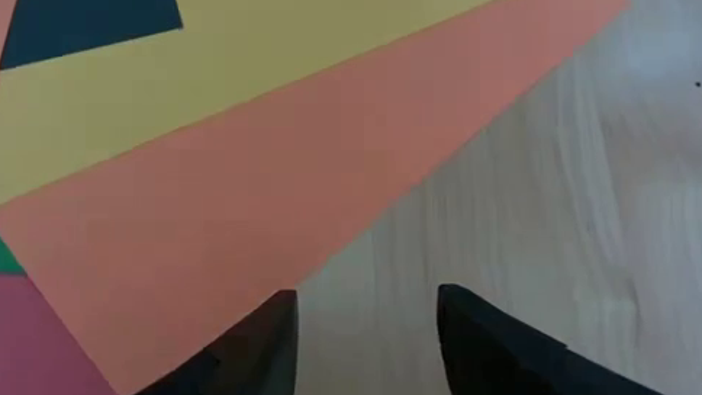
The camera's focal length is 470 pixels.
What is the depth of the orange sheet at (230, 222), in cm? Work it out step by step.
True size ≈ 18.2 cm
Opposite edges: (53, 306), (540, 76)
Size in the image = √((540 - 53)² + (306 - 76)²) = 539 px
Distance from the camera = focal length · true size / size in the image = 470 · 18.2 / 539 = 15.9 cm
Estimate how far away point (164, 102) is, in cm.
15.7
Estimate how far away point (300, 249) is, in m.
0.149
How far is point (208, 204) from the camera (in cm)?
14.9
